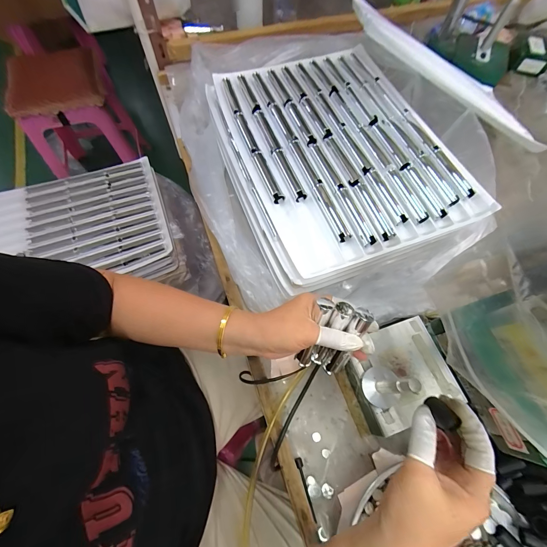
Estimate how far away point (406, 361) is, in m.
0.292
